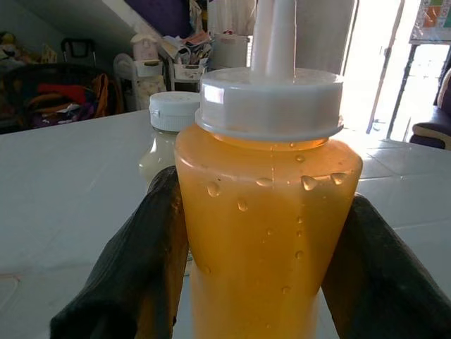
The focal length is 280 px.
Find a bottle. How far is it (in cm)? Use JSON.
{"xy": [268, 186], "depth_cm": 5.8}
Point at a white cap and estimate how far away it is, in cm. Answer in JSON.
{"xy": [173, 109], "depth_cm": 16.4}
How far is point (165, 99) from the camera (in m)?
0.17
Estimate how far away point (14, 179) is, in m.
0.35
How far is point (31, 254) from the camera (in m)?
0.23
